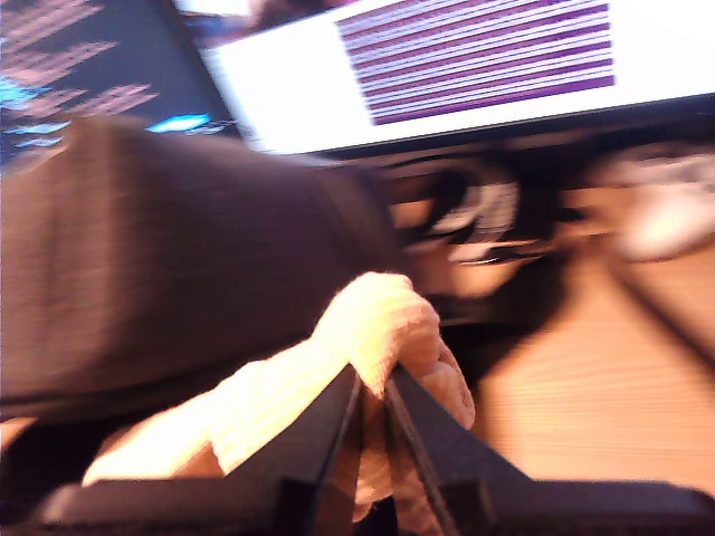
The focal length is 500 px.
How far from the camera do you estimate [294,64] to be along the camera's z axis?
21.57 inches

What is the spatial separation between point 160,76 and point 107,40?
0.205 ft

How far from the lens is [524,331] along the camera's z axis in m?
0.467

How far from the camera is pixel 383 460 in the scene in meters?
0.119

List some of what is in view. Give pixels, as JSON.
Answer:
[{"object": "backpack", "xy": [169, 246]}, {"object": "socks", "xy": [373, 329]}]

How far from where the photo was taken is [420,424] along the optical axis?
95 mm

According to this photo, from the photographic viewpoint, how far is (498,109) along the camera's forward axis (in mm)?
497

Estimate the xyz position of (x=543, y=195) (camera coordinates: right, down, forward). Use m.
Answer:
(0.205, -0.086, 0.582)

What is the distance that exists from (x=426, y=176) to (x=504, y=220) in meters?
0.177

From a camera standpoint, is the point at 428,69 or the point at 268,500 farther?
the point at 428,69

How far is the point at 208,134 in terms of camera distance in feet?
2.070

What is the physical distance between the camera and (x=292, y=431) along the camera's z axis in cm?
9.2

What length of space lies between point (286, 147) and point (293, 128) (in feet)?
0.103

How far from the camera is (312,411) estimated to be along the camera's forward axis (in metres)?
0.100

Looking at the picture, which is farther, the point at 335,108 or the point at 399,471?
the point at 335,108

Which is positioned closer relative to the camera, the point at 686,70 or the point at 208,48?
the point at 686,70

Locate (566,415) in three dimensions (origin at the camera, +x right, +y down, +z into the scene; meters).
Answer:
(0.156, 0.112, 0.393)

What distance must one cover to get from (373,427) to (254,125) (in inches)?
22.38
